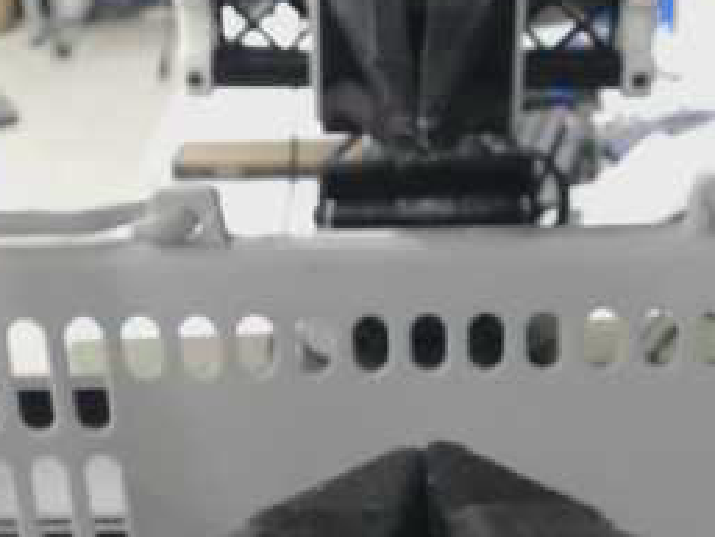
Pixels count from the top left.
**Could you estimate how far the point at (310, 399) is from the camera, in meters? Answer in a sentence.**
From the lens, the point at (310, 399) is about 0.492 meters away.

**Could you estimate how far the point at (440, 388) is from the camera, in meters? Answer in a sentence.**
From the lens, the point at (440, 388) is about 0.490 meters away.

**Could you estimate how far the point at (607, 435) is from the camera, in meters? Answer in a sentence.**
From the lens, the point at (607, 435) is about 0.494 meters away.

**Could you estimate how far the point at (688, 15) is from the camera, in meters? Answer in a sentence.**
From the lens, the point at (688, 15) is about 1.623 meters away.

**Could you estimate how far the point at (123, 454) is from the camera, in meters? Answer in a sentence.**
From the lens, the point at (123, 454) is about 0.501 meters away.

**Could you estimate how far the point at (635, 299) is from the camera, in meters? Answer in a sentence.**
From the lens, the point at (635, 299) is about 0.477 meters away.

